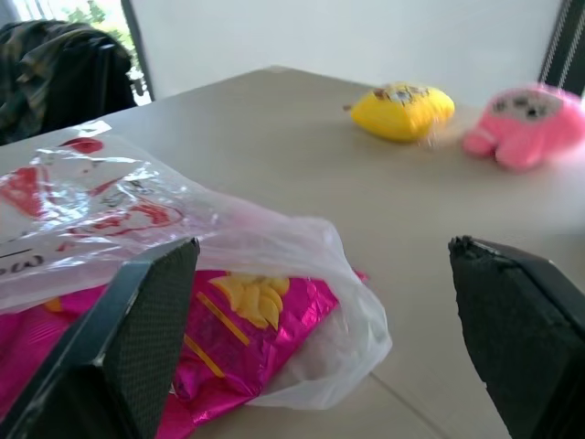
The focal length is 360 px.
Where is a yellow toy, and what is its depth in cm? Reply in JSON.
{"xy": [400, 112], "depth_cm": 41.3}
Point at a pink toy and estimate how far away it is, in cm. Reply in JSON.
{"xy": [533, 123], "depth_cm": 34.9}
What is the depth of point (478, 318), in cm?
8.2
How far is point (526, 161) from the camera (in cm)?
33.7
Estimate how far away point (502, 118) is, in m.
0.370
